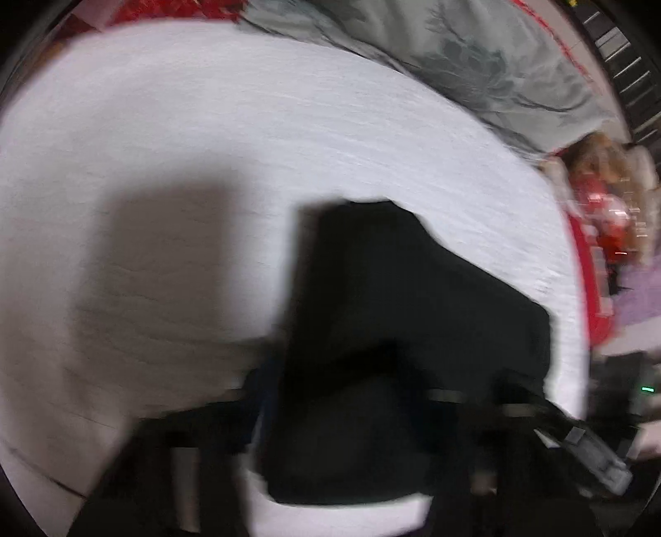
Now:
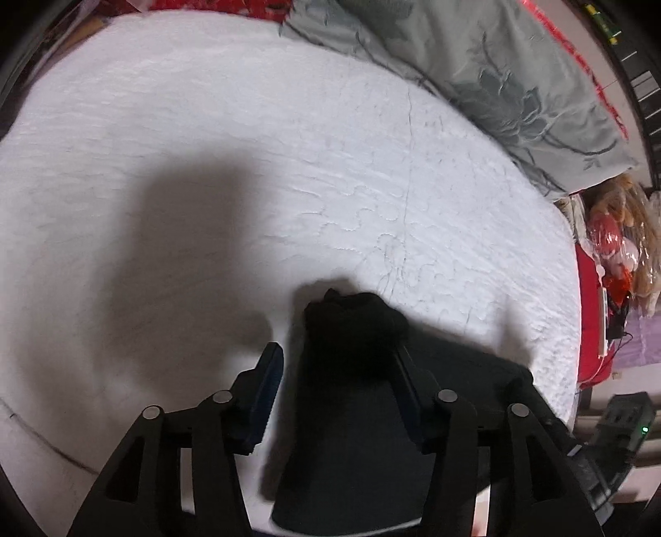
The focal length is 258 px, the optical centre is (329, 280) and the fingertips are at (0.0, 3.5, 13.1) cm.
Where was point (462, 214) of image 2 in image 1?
[448, 177]
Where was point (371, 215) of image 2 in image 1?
[360, 184]
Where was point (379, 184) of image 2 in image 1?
[364, 155]
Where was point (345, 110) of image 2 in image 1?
[315, 92]
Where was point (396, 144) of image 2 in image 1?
[373, 118]
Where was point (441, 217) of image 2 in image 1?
[428, 181]
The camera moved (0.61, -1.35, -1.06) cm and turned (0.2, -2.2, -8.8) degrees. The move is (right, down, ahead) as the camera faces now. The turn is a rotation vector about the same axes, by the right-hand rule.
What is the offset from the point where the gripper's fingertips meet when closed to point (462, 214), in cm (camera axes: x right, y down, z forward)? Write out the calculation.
In image 1: (448, 177)
Lens distortion: too large to triangulate
Estimated depth ≈ 21.5 cm
Right of the camera ≈ 12.5 cm
Down from the camera ≈ -6.2 cm
Offset = (right, down, depth) - fingertips = (12.5, -6.2, 21.5) - (0.0, 3.5, 13.1) = (12.5, -9.7, 8.4) cm
Between the fingers? no
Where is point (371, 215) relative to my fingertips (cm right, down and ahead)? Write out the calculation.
In image 1: (360, 184)
Lens distortion: too large to triangulate
Estimated depth ≈ 17.5 cm
Right of the camera ≈ 2.9 cm
Down from the camera ≈ -4.6 cm
Offset = (right, down, depth) - fingertips = (2.9, -4.6, 17.5) - (0.0, 3.5, 13.1) = (2.9, -8.1, 4.4) cm
Between the fingers? no
